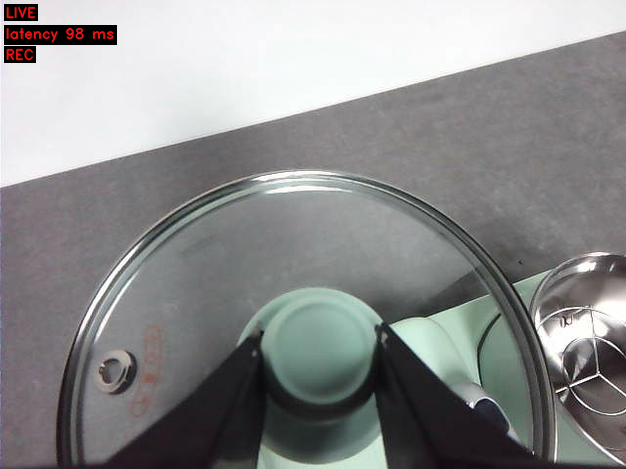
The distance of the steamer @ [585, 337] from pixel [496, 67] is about 441 millimeters.
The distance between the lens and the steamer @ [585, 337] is 351 millimeters.
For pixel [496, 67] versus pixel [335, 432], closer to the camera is pixel [335, 432].
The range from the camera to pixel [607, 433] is 320 millimeters.
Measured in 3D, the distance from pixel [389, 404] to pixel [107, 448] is 92 millimeters.
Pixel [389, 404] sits 100 millimeters from the camera.
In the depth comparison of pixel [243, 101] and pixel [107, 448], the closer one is pixel [107, 448].
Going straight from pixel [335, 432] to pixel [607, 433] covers 309 millimeters.
